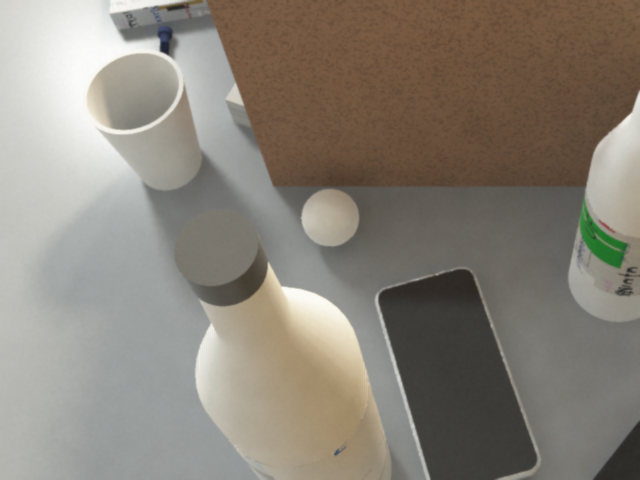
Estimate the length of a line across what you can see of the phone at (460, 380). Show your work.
Real span ≈ 6.9 cm
Endpoints: (403, 397), (508, 367)
Span in the image = √((508 − 403)² + (397 − 367)²) = 109 px
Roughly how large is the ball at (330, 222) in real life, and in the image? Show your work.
Real span ≈ 3.8 cm
Endpoints: (330, 189), (330, 245)
Span in the image = 245 − 189 = 56 px
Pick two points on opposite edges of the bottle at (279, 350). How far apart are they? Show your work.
Real span ≈ 7.3 cm
Endpoints: (196, 374), (352, 330)
Span in the image = √((352 − 196)² + (374 − 330)²) = 162 px
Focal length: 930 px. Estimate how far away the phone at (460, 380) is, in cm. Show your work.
Distance from the camera = focal length × real span / span in the image = 930 × 6.9 / 109 = 58.9 cm
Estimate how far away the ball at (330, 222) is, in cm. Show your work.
Distance from the camera = focal length × real span / span in the image = 930 × 3.8 / 56 = 63.1 cm
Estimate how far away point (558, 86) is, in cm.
55.6
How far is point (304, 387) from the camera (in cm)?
38.7
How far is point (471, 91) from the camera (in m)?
0.567
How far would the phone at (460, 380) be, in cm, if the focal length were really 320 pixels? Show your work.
Distance from the camera = focal length × real span / span in the image = 320 × 6.9 / 109 = 20.3 cm
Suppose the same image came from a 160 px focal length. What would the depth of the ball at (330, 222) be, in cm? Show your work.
Distance from the camera = focal length × real span / span in the image = 160 × 3.8 / 56 = 10.9 cm
